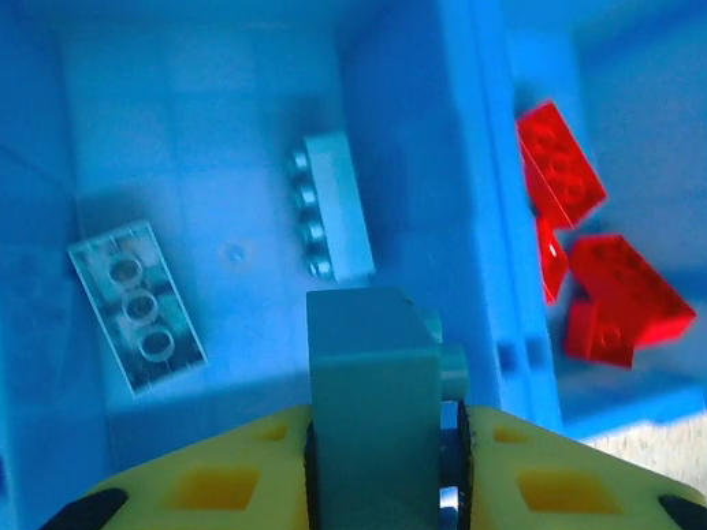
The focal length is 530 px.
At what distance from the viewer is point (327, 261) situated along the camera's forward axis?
237 mm

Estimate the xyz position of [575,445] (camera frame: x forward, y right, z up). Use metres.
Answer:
(0.073, 0.031, -0.025)

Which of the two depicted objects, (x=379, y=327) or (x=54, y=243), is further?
(x=54, y=243)

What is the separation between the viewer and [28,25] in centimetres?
19.2

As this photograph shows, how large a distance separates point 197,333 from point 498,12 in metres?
0.182

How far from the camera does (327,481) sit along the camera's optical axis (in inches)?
3.22

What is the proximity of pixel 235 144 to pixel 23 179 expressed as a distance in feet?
0.327

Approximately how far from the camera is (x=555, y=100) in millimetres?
302

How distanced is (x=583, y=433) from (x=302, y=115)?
0.202 meters

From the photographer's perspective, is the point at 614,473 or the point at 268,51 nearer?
the point at 614,473

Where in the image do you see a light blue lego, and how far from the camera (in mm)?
(371, 420), 80 mm

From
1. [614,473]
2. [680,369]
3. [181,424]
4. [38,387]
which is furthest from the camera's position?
[680,369]

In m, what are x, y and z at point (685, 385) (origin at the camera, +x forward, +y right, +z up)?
(0.265, 0.170, -0.062)

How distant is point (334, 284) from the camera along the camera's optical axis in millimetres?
262

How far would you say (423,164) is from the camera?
0.637 ft

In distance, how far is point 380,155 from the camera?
0.229 metres

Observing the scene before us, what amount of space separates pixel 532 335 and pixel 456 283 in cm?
3.0

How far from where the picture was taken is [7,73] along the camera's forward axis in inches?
6.47
